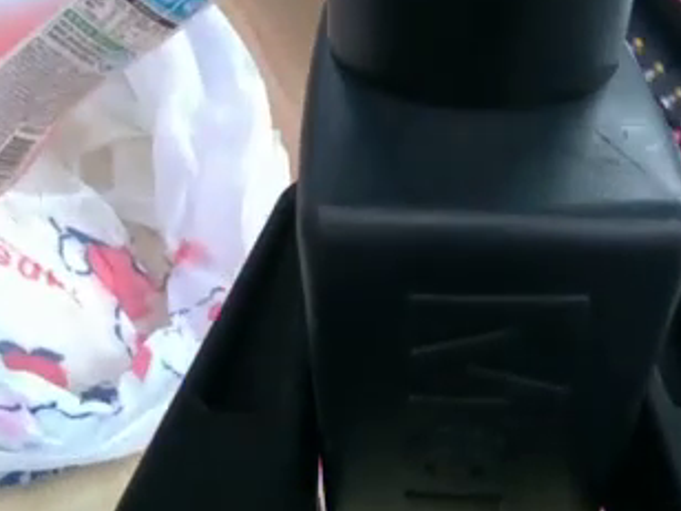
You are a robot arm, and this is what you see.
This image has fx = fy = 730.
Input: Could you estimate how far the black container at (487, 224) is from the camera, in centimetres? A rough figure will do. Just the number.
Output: 6
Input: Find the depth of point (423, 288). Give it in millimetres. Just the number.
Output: 63
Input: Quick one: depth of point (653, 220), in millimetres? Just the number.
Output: 59
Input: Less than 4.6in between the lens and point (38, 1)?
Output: No
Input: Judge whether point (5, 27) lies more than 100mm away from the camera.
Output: Yes
